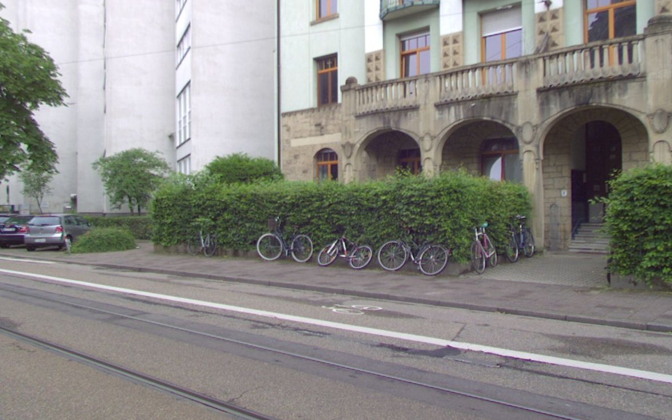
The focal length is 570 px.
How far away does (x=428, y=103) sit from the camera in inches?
667

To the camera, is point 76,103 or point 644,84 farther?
point 76,103

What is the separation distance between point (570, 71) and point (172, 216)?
1253 cm

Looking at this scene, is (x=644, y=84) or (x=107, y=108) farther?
(x=107, y=108)

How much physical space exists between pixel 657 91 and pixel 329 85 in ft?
40.6

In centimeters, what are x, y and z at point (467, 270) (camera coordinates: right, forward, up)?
(279, 1220, -123)

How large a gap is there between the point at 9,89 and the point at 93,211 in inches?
494

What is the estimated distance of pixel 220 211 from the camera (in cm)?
1704

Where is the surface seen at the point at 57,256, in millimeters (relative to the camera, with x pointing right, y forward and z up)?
(-10073, 20614, -1635)

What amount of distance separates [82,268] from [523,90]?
43.4 ft

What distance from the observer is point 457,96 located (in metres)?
16.3

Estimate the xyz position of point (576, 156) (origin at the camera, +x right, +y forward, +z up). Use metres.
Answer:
(6.84, 16.36, 1.50)

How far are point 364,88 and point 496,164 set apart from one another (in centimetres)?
482

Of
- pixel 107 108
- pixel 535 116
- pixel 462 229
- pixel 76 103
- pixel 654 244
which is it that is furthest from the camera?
pixel 76 103

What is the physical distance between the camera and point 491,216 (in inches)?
510

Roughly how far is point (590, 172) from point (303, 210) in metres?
8.81

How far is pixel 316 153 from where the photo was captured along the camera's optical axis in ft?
74.5

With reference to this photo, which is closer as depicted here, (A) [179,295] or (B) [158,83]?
(A) [179,295]

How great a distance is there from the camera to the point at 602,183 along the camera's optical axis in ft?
55.4

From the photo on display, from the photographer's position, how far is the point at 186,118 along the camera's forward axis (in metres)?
30.3

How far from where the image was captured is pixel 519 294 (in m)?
9.73

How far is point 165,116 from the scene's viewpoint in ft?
114

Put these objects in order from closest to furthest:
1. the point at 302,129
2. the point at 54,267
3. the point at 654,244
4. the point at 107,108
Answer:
the point at 654,244 < the point at 54,267 < the point at 302,129 < the point at 107,108
